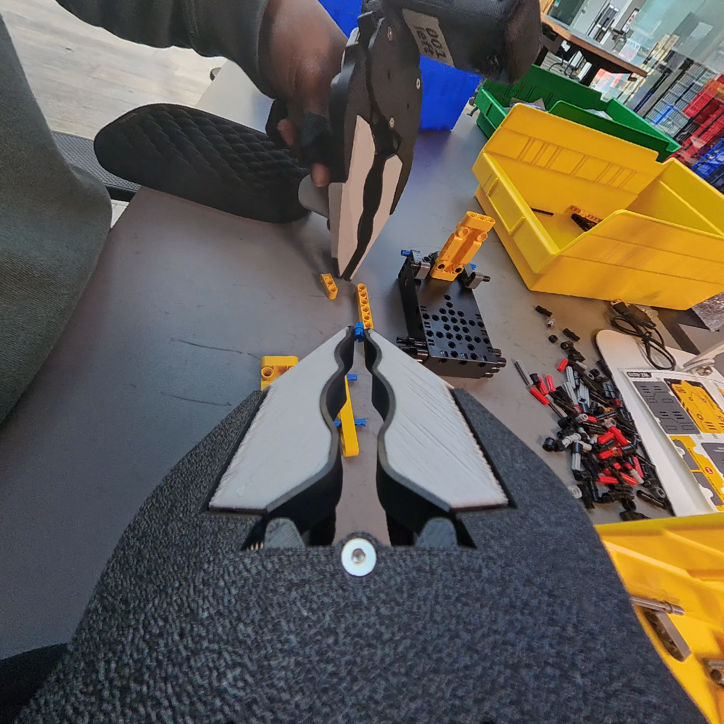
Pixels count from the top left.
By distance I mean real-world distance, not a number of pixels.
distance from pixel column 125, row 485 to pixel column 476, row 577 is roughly 16.2 centimeters
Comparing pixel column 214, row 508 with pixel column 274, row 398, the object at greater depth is pixel column 274, row 398.
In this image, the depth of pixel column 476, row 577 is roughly 4.9 centimeters.
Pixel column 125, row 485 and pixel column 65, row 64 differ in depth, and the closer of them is pixel column 125, row 485.
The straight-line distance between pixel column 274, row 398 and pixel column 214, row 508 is 3.5 centimeters.
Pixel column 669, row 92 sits 376.3 centimeters from the camera.
